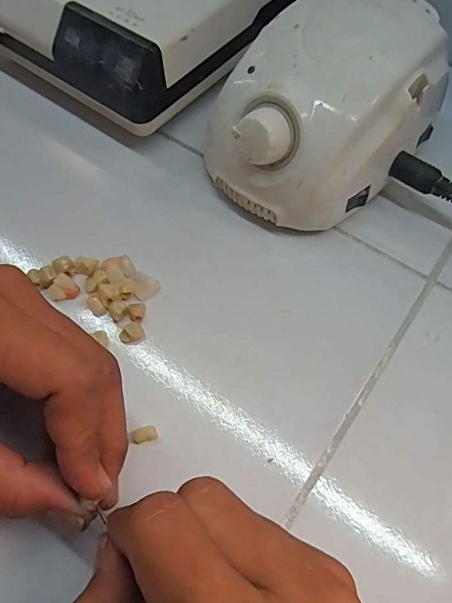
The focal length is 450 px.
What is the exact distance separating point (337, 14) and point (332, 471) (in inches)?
24.61

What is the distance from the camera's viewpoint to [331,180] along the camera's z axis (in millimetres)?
243

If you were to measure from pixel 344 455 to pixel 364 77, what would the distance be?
0.593 m

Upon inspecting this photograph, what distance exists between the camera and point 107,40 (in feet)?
0.889

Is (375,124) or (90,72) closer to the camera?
(375,124)

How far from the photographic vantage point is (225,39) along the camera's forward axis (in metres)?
0.302

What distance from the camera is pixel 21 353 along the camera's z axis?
0.159 m

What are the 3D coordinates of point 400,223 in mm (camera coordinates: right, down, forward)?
(112, -50, 286)

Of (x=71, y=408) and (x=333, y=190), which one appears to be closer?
(x=71, y=408)

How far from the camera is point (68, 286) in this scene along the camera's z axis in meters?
0.257

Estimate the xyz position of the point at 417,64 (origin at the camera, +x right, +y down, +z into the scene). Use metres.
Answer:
(0.103, -0.127, 0.238)

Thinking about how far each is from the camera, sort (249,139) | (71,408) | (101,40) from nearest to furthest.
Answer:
(71,408), (249,139), (101,40)

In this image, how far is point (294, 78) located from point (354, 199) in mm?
75

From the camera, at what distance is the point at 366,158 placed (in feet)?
0.793

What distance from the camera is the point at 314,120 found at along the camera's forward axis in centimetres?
23.4

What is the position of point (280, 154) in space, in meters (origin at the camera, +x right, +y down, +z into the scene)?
(0.029, -0.079, 0.240)

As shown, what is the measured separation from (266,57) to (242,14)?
8.2cm

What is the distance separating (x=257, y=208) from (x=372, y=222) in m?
0.076

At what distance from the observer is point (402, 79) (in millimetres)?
234

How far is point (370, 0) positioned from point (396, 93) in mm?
66

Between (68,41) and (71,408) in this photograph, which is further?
(68,41)

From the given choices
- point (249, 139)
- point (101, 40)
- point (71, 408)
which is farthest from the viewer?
point (101, 40)

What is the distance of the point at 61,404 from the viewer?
0.161m
